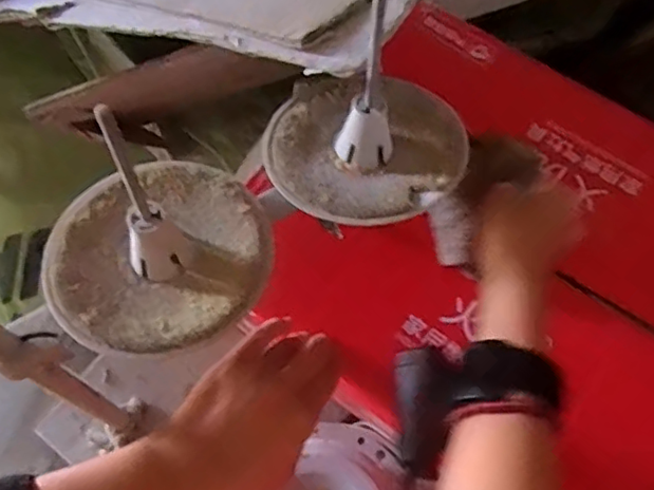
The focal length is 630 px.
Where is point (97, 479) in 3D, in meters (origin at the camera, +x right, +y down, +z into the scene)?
(-0.113, 0.116, 0.315)

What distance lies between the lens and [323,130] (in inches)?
15.52

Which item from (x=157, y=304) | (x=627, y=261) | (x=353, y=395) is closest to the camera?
(x=157, y=304)

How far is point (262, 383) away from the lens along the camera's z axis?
0.354 m

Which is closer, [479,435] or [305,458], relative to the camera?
[479,435]

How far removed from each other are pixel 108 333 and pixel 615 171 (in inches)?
15.05

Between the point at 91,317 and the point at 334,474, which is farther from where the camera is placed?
the point at 334,474

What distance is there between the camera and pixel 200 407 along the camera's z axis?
347mm

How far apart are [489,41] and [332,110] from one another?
216mm

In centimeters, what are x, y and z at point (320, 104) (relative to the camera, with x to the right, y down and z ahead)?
(-0.4, -9.1, 40.5)

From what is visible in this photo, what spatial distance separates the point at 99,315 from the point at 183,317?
4.3cm

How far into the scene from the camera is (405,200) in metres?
0.357

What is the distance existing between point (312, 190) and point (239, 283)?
69 mm

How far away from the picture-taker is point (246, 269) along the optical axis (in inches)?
13.48

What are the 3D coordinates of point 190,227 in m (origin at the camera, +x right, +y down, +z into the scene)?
(-0.079, -0.010, 0.364)

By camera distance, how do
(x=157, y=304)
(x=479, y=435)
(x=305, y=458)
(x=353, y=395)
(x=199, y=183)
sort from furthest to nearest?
1. (x=353, y=395)
2. (x=305, y=458)
3. (x=199, y=183)
4. (x=157, y=304)
5. (x=479, y=435)

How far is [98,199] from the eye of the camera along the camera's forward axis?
1.188 ft

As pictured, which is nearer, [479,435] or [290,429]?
[479,435]

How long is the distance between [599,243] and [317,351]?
0.285 metres

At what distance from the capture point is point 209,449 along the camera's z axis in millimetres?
334

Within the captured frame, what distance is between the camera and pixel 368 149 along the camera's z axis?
0.367m

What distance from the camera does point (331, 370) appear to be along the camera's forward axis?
1.260 feet

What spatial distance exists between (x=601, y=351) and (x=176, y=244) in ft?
0.978
